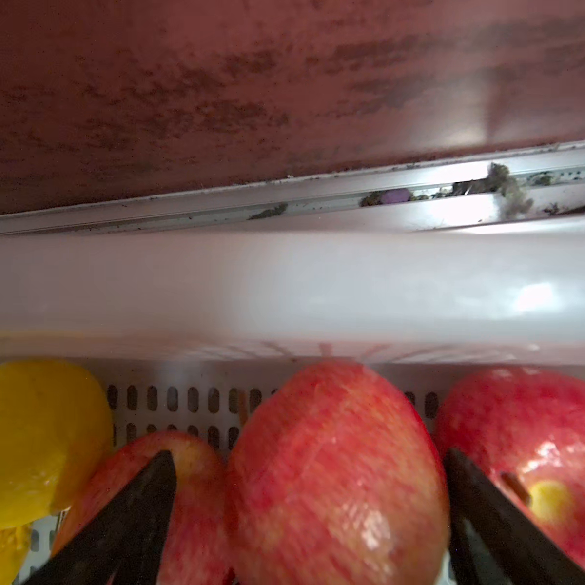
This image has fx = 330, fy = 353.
A stop to keep the apple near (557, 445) from being dragged toward the gripper should go on which side of the apple, right or left, in the camera's view?
Answer:
Left
Compared with the apple, which side edge of the frame is the pinkish-red fruit near (197, 563) farther from, right or left?
Answer:
Right
Turn the image a quarter turn counterclockwise. Which of the apple or the pinkish-red fruit near (197, 563) would then be further right?
Answer:
The pinkish-red fruit
